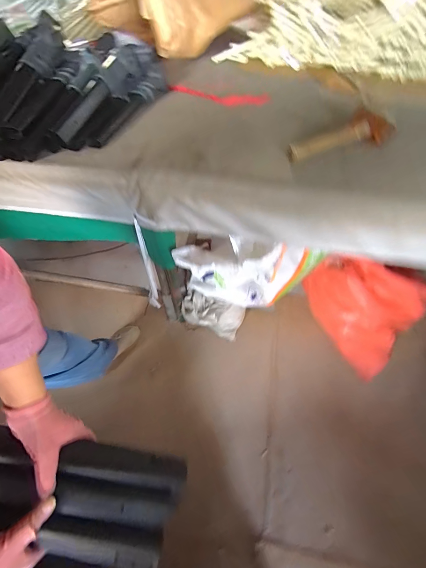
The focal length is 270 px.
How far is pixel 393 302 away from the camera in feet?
3.043

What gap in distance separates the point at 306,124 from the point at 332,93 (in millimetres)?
179

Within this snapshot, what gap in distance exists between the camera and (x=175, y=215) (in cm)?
67.1

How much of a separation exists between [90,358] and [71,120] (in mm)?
711

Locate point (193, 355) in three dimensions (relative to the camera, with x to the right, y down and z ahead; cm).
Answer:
(-8.2, 30.1, 112.7)

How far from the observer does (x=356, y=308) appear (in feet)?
3.279

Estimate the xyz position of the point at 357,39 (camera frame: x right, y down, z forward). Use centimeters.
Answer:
(44.4, -75.0, 82.0)

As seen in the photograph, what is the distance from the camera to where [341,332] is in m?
1.040

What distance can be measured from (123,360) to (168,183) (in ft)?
2.655

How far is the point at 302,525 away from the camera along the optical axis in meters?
0.807

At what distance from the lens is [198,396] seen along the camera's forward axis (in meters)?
1.050

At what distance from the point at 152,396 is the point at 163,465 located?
0.679m

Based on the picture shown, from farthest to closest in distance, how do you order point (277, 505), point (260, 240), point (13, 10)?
1. point (13, 10)
2. point (277, 505)
3. point (260, 240)

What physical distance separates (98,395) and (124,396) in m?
0.102

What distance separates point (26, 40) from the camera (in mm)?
753

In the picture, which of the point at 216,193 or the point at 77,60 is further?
the point at 77,60

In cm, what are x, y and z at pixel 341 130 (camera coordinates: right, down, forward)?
(30.9, -36.8, 64.0)

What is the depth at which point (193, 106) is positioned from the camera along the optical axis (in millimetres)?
763

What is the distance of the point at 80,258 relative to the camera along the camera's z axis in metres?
1.328

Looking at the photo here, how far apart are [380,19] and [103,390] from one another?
5.035ft

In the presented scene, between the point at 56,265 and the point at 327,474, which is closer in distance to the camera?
the point at 327,474

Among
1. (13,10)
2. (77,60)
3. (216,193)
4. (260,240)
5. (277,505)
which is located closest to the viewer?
(216,193)

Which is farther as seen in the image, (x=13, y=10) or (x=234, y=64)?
(x=13, y=10)
